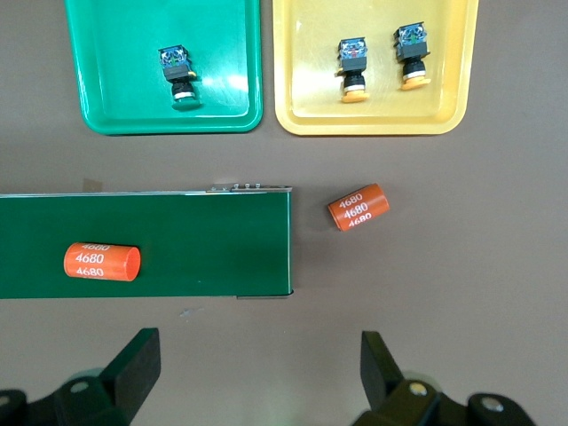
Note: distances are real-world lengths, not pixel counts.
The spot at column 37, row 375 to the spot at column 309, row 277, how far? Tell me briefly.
approx 52.0 cm
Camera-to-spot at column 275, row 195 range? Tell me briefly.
Roughly 46.1 cm.
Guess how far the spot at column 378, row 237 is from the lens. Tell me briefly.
I'd estimate 54.8 cm.
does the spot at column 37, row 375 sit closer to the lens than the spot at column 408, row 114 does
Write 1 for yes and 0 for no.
0
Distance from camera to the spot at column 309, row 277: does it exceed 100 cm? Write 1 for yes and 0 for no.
0
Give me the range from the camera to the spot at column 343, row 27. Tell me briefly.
The spot at column 343, row 27 sits about 47.2 cm away.
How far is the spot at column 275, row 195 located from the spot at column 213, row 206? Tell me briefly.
approx 8.5 cm
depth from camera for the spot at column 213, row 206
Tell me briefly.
Around 46.2 cm.
